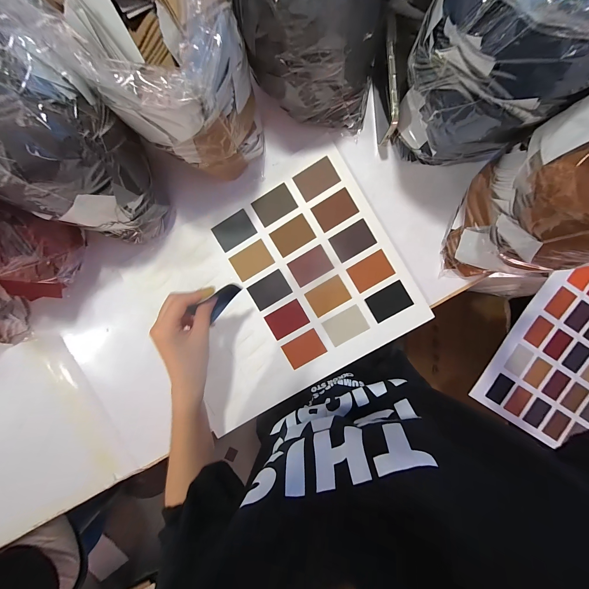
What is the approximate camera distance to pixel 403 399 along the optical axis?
1.140 ft

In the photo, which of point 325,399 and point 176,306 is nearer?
point 176,306

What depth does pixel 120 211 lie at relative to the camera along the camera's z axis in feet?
1.132

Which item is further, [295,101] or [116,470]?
[116,470]

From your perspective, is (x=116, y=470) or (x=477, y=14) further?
(x=116, y=470)

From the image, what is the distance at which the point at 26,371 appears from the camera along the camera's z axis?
52.0 centimetres

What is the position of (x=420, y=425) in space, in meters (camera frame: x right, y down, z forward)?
(0.165, 0.171, 0.327)

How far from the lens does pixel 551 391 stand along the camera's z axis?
2.030 feet

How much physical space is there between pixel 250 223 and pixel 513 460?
463mm

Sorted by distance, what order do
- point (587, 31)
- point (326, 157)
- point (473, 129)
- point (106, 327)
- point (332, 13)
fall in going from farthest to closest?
1. point (106, 327)
2. point (326, 157)
3. point (473, 129)
4. point (332, 13)
5. point (587, 31)

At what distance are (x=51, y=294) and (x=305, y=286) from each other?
0.431 m

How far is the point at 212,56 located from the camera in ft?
0.740

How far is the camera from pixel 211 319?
329 millimetres

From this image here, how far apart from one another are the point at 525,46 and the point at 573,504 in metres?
0.395

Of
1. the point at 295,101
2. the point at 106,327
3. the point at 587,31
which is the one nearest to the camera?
the point at 587,31

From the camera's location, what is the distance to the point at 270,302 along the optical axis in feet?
1.443

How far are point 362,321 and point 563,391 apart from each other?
61.4 centimetres

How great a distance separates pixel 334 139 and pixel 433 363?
2.867 feet

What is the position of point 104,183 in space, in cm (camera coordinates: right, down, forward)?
(-22.4, -13.1, 29.5)

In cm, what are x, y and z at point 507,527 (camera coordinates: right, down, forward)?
(21.4, 23.4, 25.2)

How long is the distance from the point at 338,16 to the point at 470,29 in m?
0.130

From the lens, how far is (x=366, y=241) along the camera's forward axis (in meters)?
0.421

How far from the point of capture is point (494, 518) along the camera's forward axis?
26.1 centimetres
